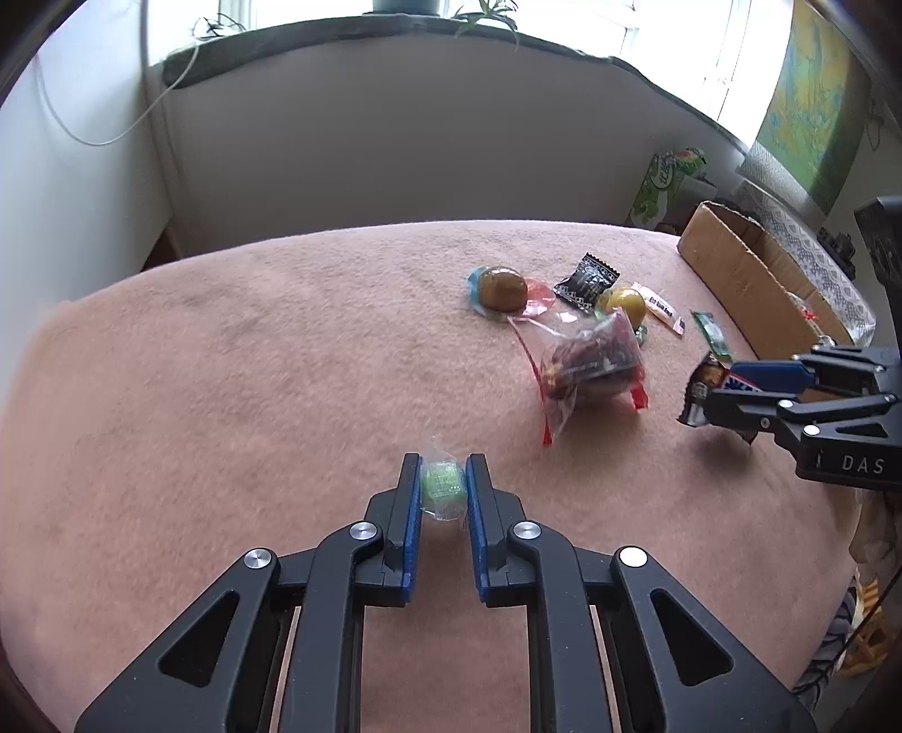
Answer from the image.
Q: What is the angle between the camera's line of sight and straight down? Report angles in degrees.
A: Approximately 37 degrees.
